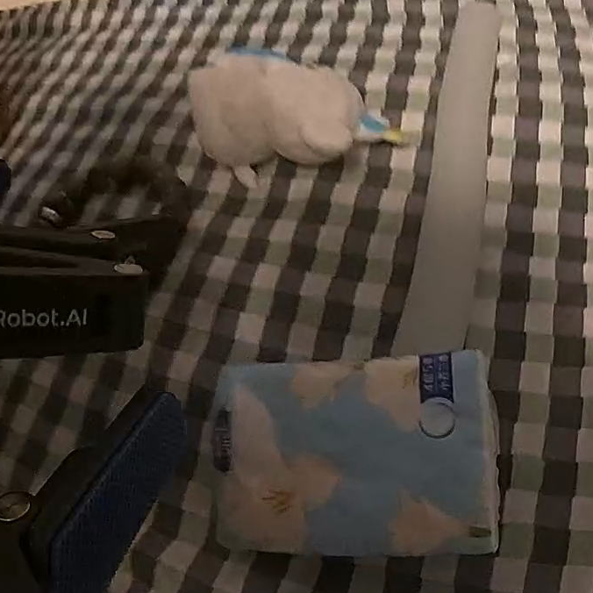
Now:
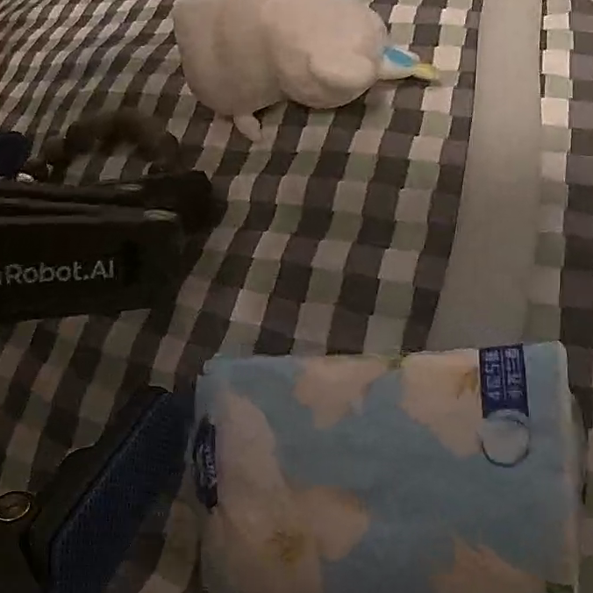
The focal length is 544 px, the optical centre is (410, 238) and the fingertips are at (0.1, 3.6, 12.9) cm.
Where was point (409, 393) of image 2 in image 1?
[368, 386]
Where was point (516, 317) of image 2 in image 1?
[458, 336]
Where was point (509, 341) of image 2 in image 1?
[442, 350]
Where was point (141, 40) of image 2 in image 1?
[151, 93]
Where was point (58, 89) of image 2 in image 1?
[75, 132]
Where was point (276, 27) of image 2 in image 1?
[273, 100]
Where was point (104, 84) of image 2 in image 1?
[119, 132]
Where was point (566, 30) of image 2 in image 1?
[513, 96]
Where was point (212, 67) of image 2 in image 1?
[220, 131]
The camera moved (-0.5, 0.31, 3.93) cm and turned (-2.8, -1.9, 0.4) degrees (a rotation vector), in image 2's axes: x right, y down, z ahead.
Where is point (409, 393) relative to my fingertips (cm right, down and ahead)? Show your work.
Match in image 1: (368, 386)
Lens distortion: small
With the camera's turn undone = (368, 386) rotated by (2.8, 1.9, -0.4) degrees = (387, 358)
Shift in y = 358 - 393 = -35 px
Pixels from centre = 358 - 238 = 120 px
Depth = (focal length * move down - pixels from centre * move ahead) / shift = (544 * 0.31 - 120 * 3.93) / (-35) = (168.64 - 471.6) / (-35) = -302.96 / (-35) = 8.7 cm
Right of the camera = (x - centre x) * depth / focal length = (409 - 410) * 8.7 / 544 = 0.0 cm
Down from the camera = (y - centre y) * depth / focal length = (393 - 238) * 8.7 / 544 = 2.5 cm
From the fingertips = (right, down, depth) - fingertips = (0.0, 2.5, 8.7) - (0.1, 3.6, 12.9) = (-0.1, -1.1, -4.2) cm
Between the fingers? no
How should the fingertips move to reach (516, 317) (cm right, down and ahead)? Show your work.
Match in image 1: (458, 336)
Lens distortion: small
With the camera's turn undone = (458, 336) rotated by (2.8, 1.9, -0.4) degrees = (476, 309)
Shift in x = 476 - 516 = -40 px
Pixels from centre = 476 - 410 = 66 px
Depth = (focal length * move right - pixels from centre * move ahead) / shift = (544 * (-0.5) - 66 * 3.93) / (-40) = (-272 - 259.38) / (-40) = -531.38 / (-40) = 13.3 cm
Right of the camera = (x - centre x) * depth / focal length = (516 - 410) * 13.3 / 544 = 2.6 cm
Down from the camera = (y - centre y) * depth / focal length = (317 - 238) * 13.3 / 544 = 1.9 cm
From the fingertips = (right, down, depth) - fingertips = (2.6, 1.9, 13.3) - (0.1, 3.6, 12.9) = (2.5, -1.7, 0.4) cm
Between the fingers? maybe
